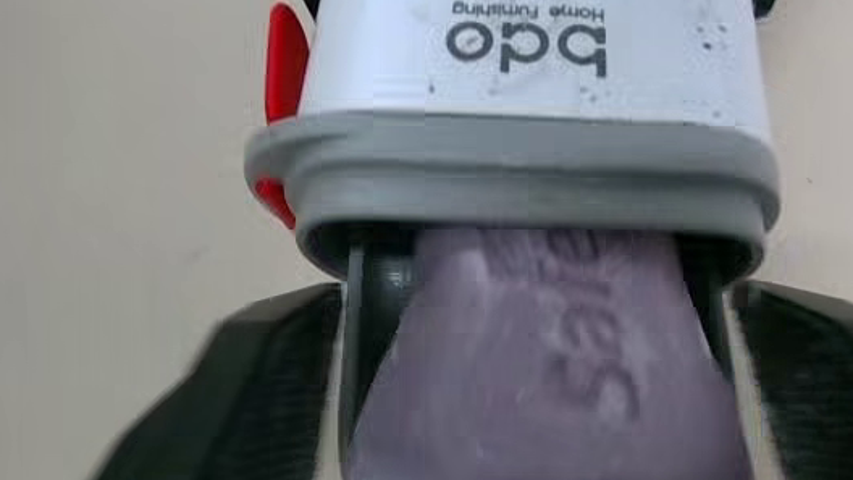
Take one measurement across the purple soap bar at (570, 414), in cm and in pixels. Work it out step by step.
Actual size ≈ 4.7 cm
Opposite edges: (363, 412), (738, 417)
Apparent size = √((738 - 363)² + (417 - 412)²) = 375 px
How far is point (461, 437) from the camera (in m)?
0.072
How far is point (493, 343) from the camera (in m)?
0.075
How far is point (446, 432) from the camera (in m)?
0.073
